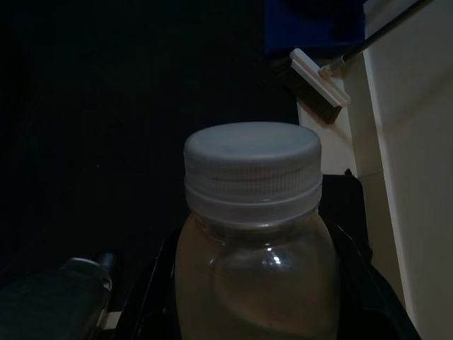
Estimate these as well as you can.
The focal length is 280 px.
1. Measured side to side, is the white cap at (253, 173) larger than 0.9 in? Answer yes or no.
yes
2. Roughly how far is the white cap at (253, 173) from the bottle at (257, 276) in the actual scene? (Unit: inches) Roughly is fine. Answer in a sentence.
The vector from the white cap at (253, 173) to the bottle at (257, 276) has a length of 1 in.
